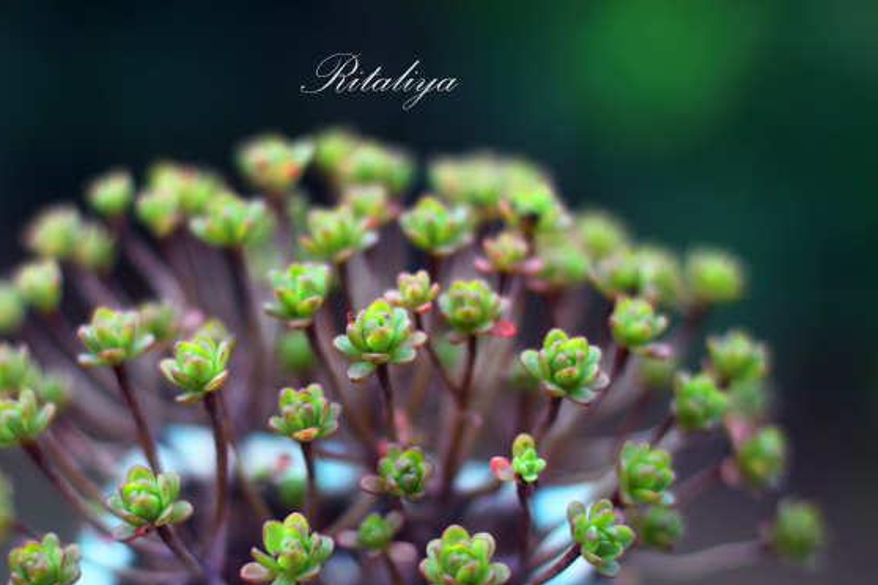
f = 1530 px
What's the grasp width for the green succulent rosette at pixel (288, 555) (mm)? -> Measured across, the green succulent rosette at pixel (288, 555) comes to 13 millimetres.
please estimate depth for the green succulent rosette at pixel (288, 555)
(in mm) -> From where the picture was taken, the green succulent rosette at pixel (288, 555) is about 236 millimetres away.
